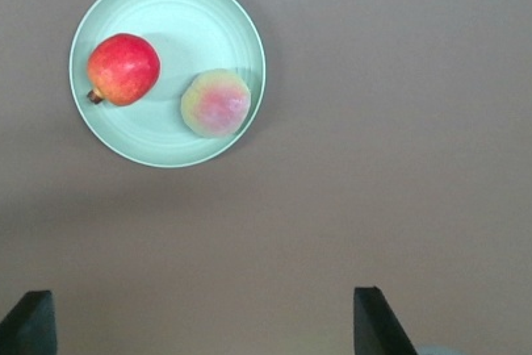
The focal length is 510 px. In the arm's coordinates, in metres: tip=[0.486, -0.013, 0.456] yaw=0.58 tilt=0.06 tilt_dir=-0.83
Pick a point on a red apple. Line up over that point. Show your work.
Red apple: at (122, 67)
Going straight down, the gripper lands at: (220, 104)
Offset right in the image ≈ -0.100 m
Offset up in the image ≈ 0.042 m
Image right, in the arm's axes = (cos(yaw), sin(yaw)) = (cos(0.58), sin(0.58)) = (0.836, 0.548)
Image up, in the arm's axes = (-sin(yaw), cos(yaw)) = (-0.548, 0.836)
Move = offset right · image right + offset up · image up = -0.100 · (0.836, 0.548) + 0.042 · (-0.548, 0.836) = (-0.107, -0.020) m
Goal = tip + move = (0.486, -0.013) + (-0.107, -0.020) = (0.379, -0.033) m
Length of the move = √((-0.107)² + (-0.020)²) = 0.109 m
Lined up before the move (within 0.02 m)? 0.109 ≥ 0.02, so no
